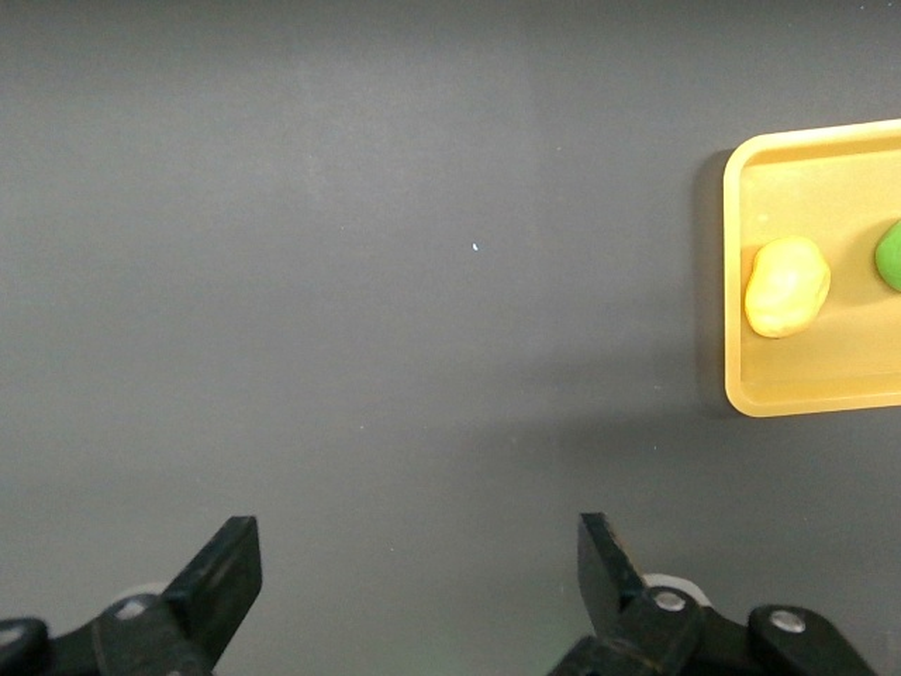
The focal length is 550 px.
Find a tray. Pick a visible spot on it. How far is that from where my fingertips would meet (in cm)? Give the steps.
Where the fingertips would meet: pixel (420, 550), depth ≈ 16.4 cm
Tray: pixel (824, 186), depth ≈ 51.0 cm
Forward = object depth - fingertip depth = 51.0 - 16.4 = 34.6 cm
Right of the fingertips ≈ 35.9 cm
Down from the fingertips ≈ -21.1 cm
Total distance = sqrt(forward^2 + right^2 + down^2) = sqrt(34.6^2 + 35.9^2 + (-21.1)^2) = 54.1 cm
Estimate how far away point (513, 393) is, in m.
0.56
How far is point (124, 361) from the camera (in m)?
0.57
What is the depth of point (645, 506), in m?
0.58
